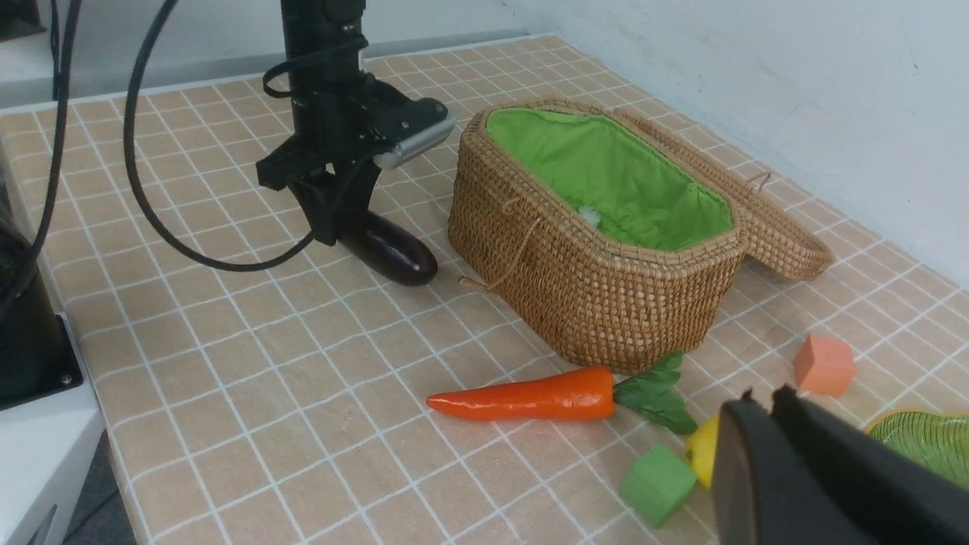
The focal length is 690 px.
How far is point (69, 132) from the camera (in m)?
0.747
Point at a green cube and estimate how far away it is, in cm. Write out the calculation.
Pixel: (661, 479)
Edge pixels: (635, 509), (680, 460)
Size in the image = sqrt((680 - 635)^2 + (509 - 460)^2) = 67 px
Physical size: about 4.7 cm
Distance = focal length * physical size / size in the image = 690 * 4.7 / 67 = 48.4 cm
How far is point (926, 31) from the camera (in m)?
0.720
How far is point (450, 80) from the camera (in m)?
0.988
